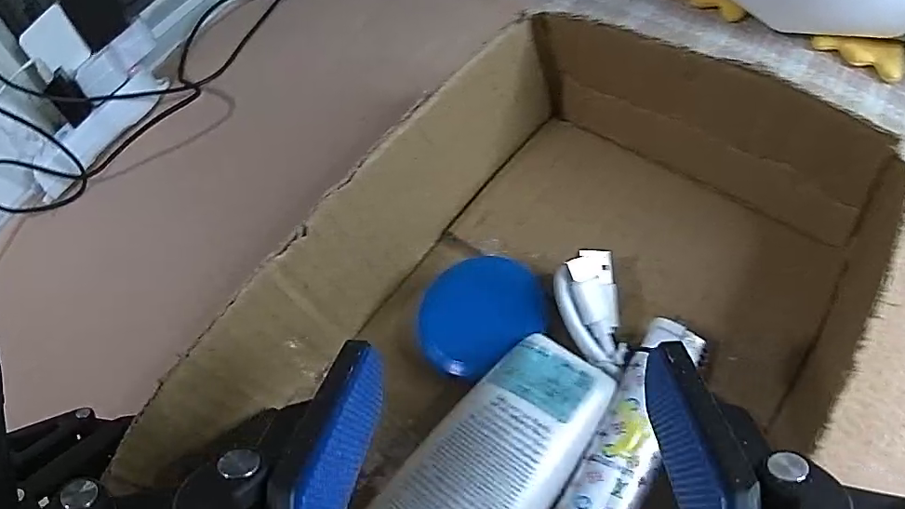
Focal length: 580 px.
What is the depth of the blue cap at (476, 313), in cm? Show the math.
Physical size ≈ 5.1 cm
Edge pixels: (423, 352), (533, 273)
Apparent size = √((533 − 423)² + (352 − 273)²) = 135 px
Distance from the camera = focal length × physical size / apparent size = 580 × 5.1 / 135 = 21.9 cm
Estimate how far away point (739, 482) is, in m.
0.07
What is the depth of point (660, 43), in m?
0.21
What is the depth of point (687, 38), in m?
0.30
